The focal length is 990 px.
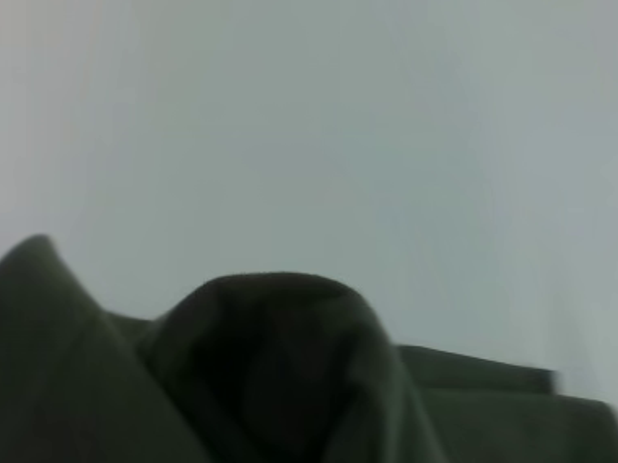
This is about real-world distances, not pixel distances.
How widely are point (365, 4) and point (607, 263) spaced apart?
11.65 inches

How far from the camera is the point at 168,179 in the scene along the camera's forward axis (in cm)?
36.8

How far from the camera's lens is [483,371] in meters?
0.50

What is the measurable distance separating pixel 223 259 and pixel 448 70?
257mm

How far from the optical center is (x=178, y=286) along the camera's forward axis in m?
0.35

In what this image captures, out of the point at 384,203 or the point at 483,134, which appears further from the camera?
the point at 483,134

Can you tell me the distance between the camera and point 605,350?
667 millimetres

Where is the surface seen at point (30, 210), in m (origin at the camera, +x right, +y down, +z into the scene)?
(-0.088, -0.007, 0.312)

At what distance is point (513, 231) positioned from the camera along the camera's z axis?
601 millimetres

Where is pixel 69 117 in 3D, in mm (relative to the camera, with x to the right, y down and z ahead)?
(-82, -39, 337)

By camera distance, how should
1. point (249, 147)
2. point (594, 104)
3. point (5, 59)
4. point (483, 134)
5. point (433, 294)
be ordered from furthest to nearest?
point (594, 104) → point (483, 134) → point (433, 294) → point (249, 147) → point (5, 59)

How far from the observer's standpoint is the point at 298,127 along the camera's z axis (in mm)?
447

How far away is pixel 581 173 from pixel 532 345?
18.8cm

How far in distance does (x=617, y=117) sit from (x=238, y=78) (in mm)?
487

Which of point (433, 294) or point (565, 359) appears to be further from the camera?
point (565, 359)

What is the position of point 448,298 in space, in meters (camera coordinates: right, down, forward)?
(0.072, 0.035, 0.513)

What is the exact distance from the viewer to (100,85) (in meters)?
0.35

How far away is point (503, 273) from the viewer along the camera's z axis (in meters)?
0.57

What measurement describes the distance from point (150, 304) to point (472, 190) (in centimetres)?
27.6

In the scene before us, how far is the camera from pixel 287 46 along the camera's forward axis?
45.7 cm

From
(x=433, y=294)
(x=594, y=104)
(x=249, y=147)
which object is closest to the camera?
(x=249, y=147)

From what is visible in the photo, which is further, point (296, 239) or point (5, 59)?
point (296, 239)

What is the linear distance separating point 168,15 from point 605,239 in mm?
434
